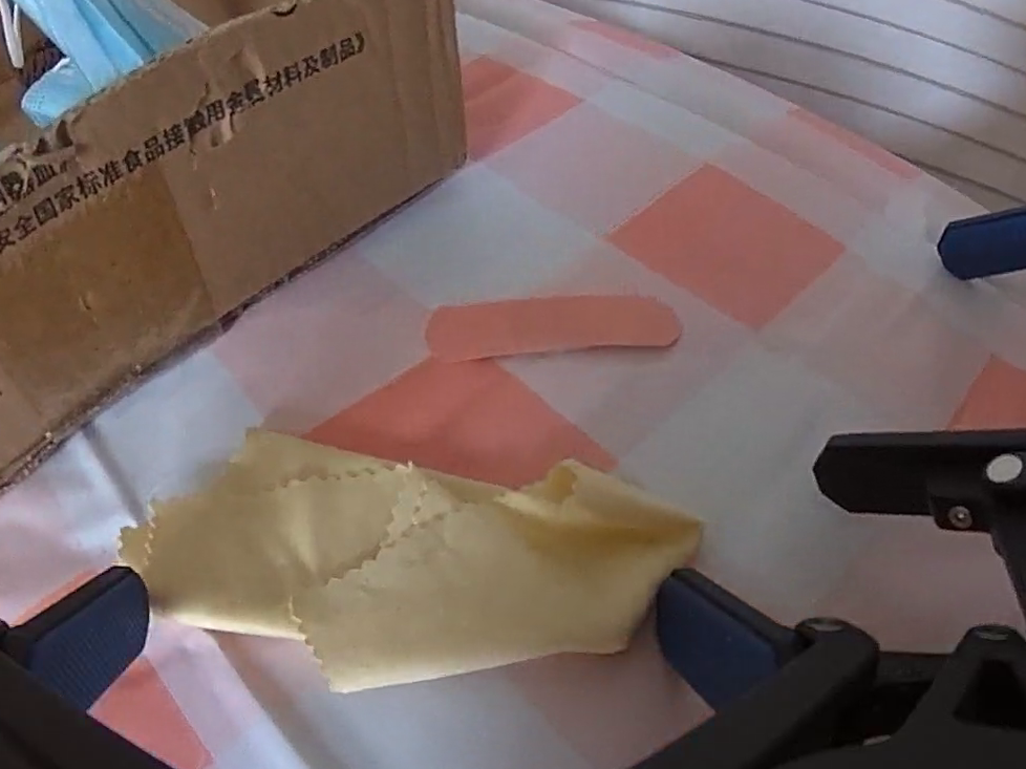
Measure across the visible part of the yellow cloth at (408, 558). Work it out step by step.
True size ~ 4.3 cm
Opposite edges: (396, 683), (418, 468)
Size in pixels = sqrt((418 - 396)**2 + (683 - 468)**2) = 216 px
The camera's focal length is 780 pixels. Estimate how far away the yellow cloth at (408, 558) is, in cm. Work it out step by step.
Distance = focal length * true size / size in pixels = 780 * 4.3 / 216 = 15.5 cm
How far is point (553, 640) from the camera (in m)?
0.140
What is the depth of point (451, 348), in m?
0.206
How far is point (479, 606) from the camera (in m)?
0.143
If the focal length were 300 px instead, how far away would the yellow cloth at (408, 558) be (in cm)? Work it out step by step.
Distance = focal length * true size / size in pixels = 300 * 4.3 / 216 = 6.0 cm
